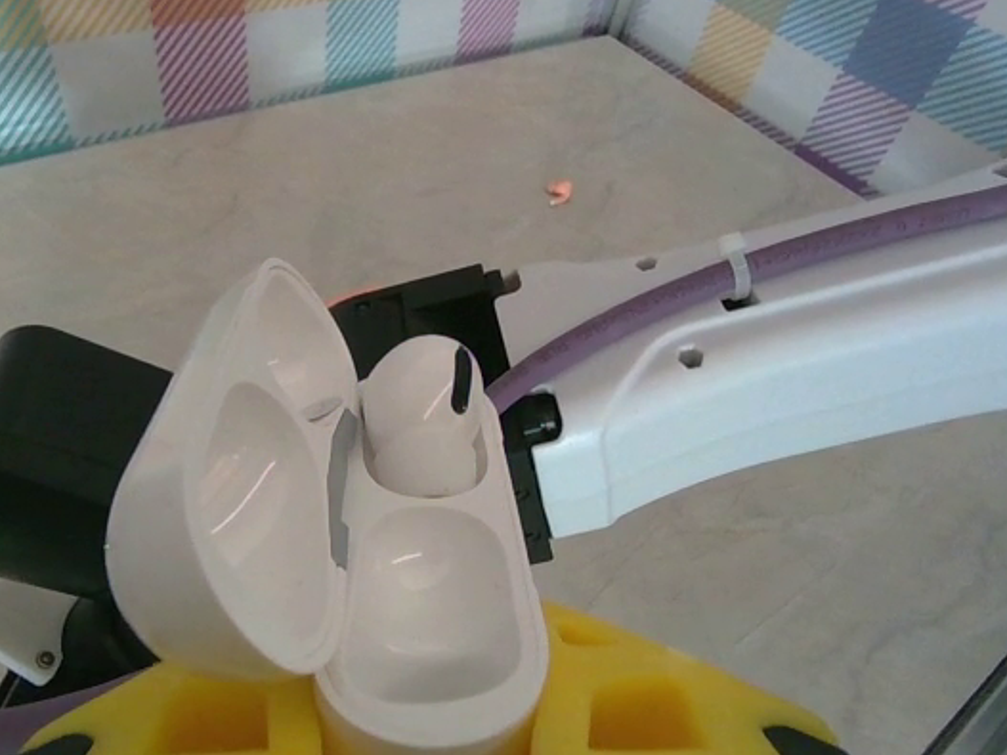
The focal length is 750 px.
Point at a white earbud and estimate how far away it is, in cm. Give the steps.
Position in the image: (421, 394)
Edge pixels: (364, 416), (480, 416)
Apparent size = 480 - 364 = 116 px
Actual size: about 1.4 cm
Distance = focal length * actual size / apparent size = 750 * 1.4 / 116 = 9.1 cm
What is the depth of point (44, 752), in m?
0.060
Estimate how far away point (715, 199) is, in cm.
72.4
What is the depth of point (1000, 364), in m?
0.175
